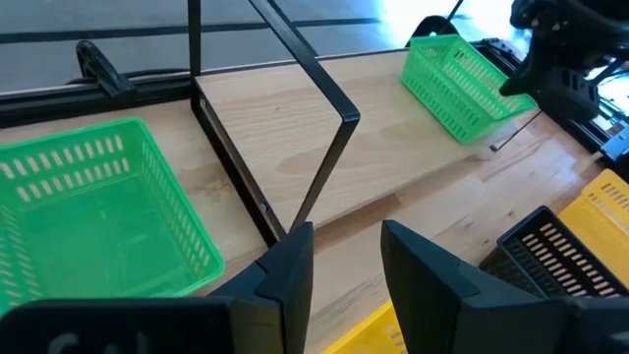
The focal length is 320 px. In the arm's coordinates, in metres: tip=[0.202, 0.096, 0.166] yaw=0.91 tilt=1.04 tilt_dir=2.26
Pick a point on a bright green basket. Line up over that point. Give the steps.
Bright green basket: pixel (470, 97)
Spot straight below the gripper: (250, 340)
Offset right in the picture ≈ 0.204 m
Offset up in the picture ≈ 0.250 m
Picture right, in the arm's axes = (cos(yaw), sin(yaw)) = (cos(0.91), sin(0.91)) = (0.614, 0.790)
Picture up, in the arm's axes = (-sin(yaw), cos(yaw)) = (-0.790, 0.614)
Move = offset right × picture right + offset up × picture up = 0.204 × (0.614, 0.790) + 0.250 × (-0.790, 0.614) = (-0.072, 0.315) m
New position = tip + move = (0.202, 0.096) + (-0.072, 0.315) = (0.130, 0.411) m
Distance to move = √((-0.072)² + 0.315²) = 0.323 m
Lined up before moving (within 0.02 m)? 0.323 ≥ 0.02, so no
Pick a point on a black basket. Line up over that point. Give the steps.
Black basket: pixel (541, 260)
Spot straight below the gripper: (250, 340)
Offset right in the picture ≈ 0.333 m
Offset up in the picture ≈ 0.104 m
Picture right, in the arm's axes = (cos(yaw), sin(yaw)) = (cos(0.91), sin(0.91)) = (0.614, 0.790)
Picture up, in the arm's axes = (-sin(yaw), cos(yaw)) = (-0.790, 0.614)
Move = offset right × picture right + offset up × picture up = 0.333 × (0.614, 0.790) + 0.104 × (-0.790, 0.614) = (0.122, 0.327) m
New position = tip + move = (0.202, 0.096) + (0.122, 0.327) = (0.324, 0.423) m
Distance to move = √(0.122² + 0.327²) = 0.349 m
Lined up before moving (within 0.02 m)? 0.349 ≥ 0.02, so no
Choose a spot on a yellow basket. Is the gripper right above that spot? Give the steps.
Yellow basket: pixel (374, 337)
Spot straight below the gripper: (250, 340)
Offset right in the picture ≈ 0.106 m
Offset up in the picture ≈ 0.007 m
Picture right, in the arm's axes = (cos(yaw), sin(yaw)) = (cos(0.91), sin(0.91)) = (0.614, 0.790)
Picture up, in the arm's axes = (-sin(yaw), cos(yaw)) = (-0.790, 0.614)
Move = offset right × picture right + offset up × picture up = 0.106 × (0.614, 0.790) + 0.007 × (-0.790, 0.614) = (0.060, 0.088) m
New position = tip + move = (0.202, 0.096) + (0.060, 0.088) = (0.262, 0.184) m
Distance to move = √(0.060² + 0.088²) = 0.107 m
Lined up (within 0.02 m)? 0.107 ≥ 0.02, so no
